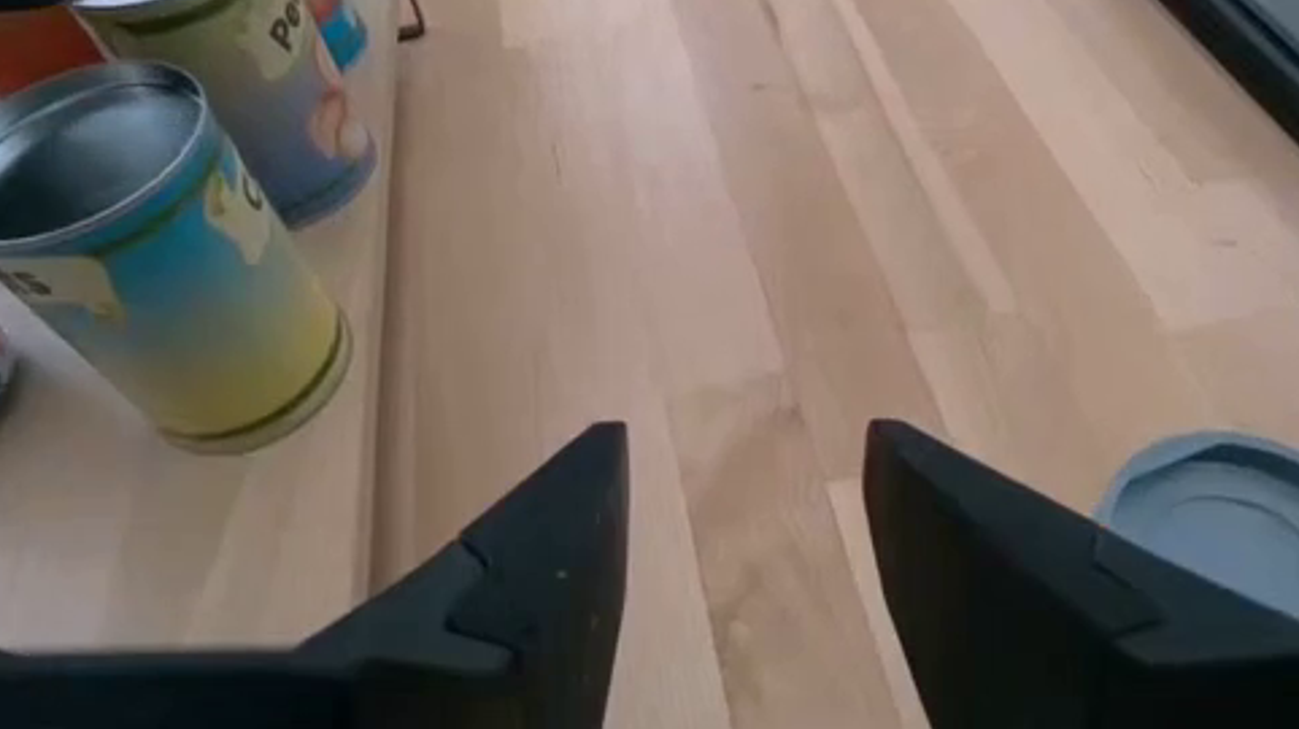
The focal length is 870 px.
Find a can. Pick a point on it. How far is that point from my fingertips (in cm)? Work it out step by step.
Where the fingertips would meet: pixel (764, 466), depth ≈ 10.9 cm
Can: pixel (93, 187), depth ≈ 22.0 cm
Ahead = object depth - fingertip depth = 22.0 - 10.9 = 11.1 cm
Right of the fingertips ≈ -16.0 cm
Down from the fingertips ≈ -5.2 cm
Total distance = √(ahead² + right² + down²) = √(11.1² + (-16.0)² + (-5.2)²) = 20.2 cm
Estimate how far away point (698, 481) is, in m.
0.305
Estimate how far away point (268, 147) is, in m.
0.307
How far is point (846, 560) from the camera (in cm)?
28.3
